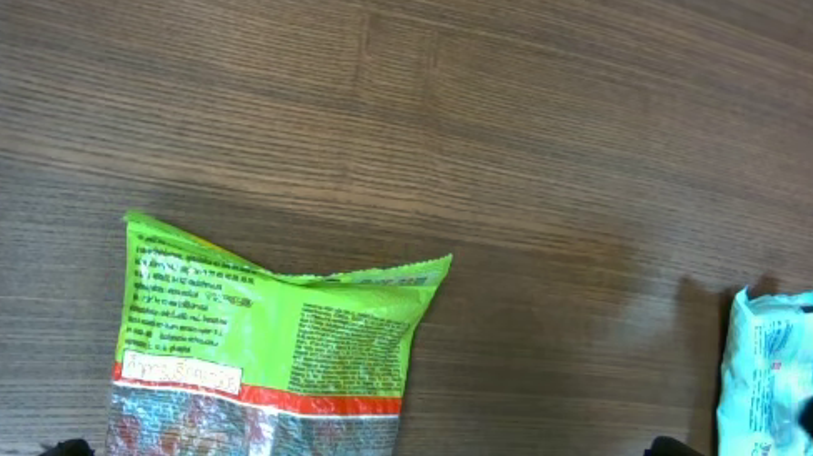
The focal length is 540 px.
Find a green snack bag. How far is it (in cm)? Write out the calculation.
Location: (264, 411)
Edges: (111, 394), (398, 424)
Apparent size = sqrt((398 - 111)**2 + (424 - 394)**2) = 289 px
True size ~ 12.7 cm
Depth = focal length * true size / apparent size = 540 * 12.7 / 289 = 23.7 cm
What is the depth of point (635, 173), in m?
0.309
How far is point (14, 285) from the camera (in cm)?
22.7
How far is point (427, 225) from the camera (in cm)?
27.6
